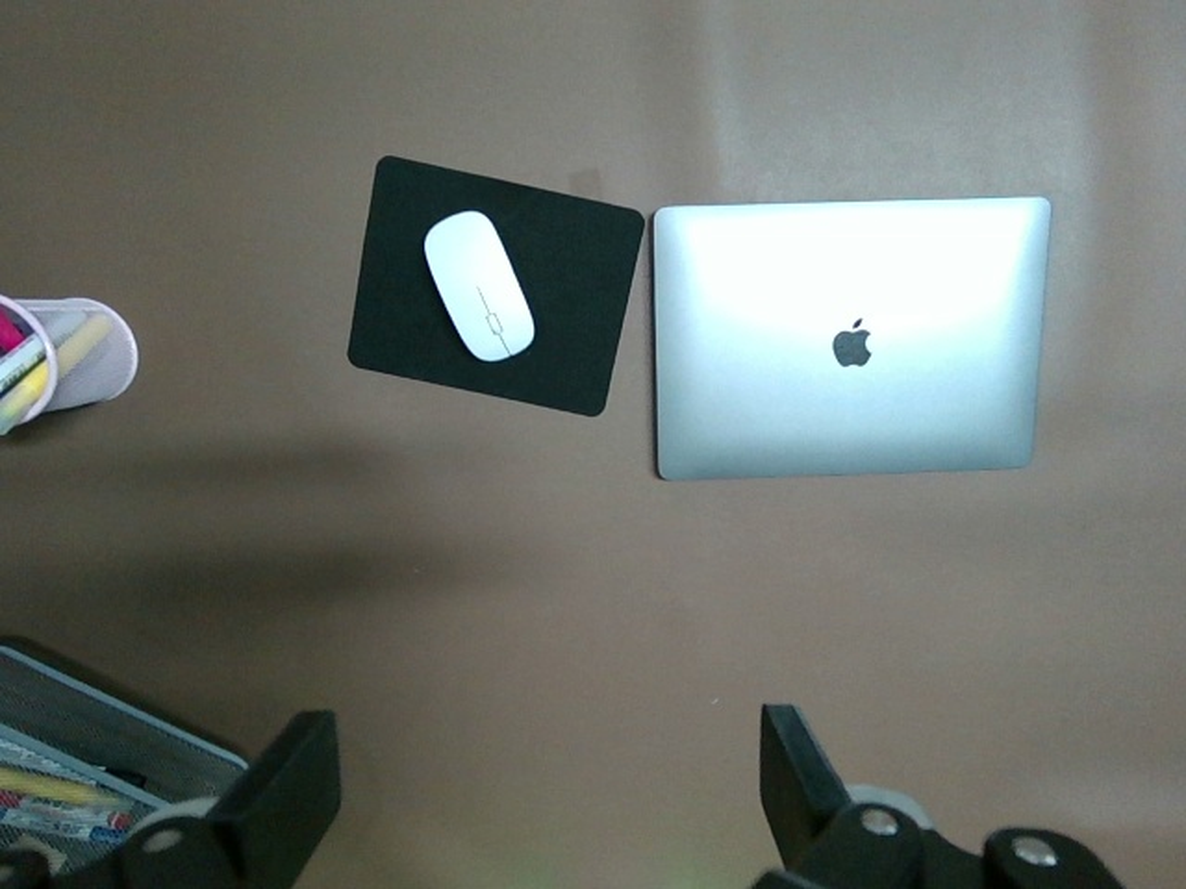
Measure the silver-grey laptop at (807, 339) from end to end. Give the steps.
Real size ≈ 30.0 cm
Endpoints: (656, 343), (1040, 333)
Size in pixels = √((1040 - 656)² + (343 - 333)²) = 384 px
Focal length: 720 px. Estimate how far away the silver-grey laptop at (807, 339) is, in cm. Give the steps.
Depth = focal length × real size / size in pixels = 720 × 30.0 / 384 = 56.2 cm
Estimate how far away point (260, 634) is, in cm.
60.7
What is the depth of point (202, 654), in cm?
61.1
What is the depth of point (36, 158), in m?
0.53
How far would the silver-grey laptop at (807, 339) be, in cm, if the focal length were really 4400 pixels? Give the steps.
Depth = focal length × real size / size in pixels = 4400 × 30.0 / 384 = 343.8 cm
